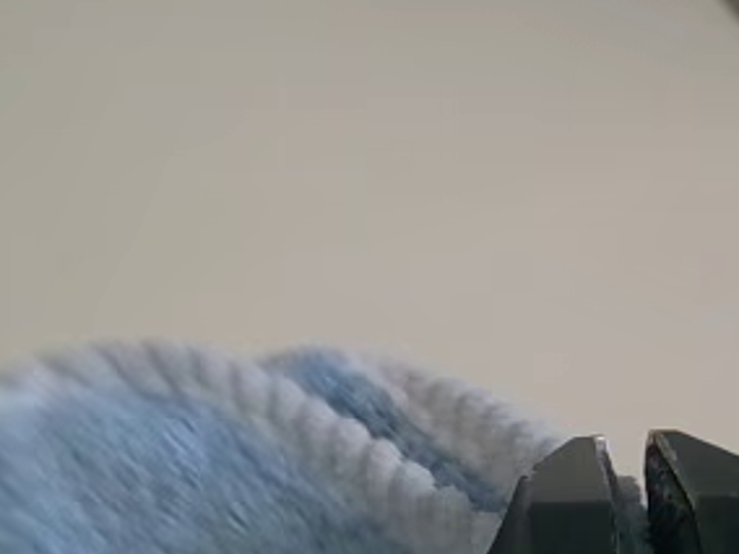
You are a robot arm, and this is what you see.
camera-to-pixel (212, 503) distance: 13.6 cm
depth to pixel (487, 443): 12.6 cm
lens-to-pixel (433, 461) distance: 13.0 cm
depth reading for pixel (329, 425): 13.6 cm
pixel (339, 526) distance from lens: 13.2 cm
pixel (32, 513) z-depth: 13.9 cm
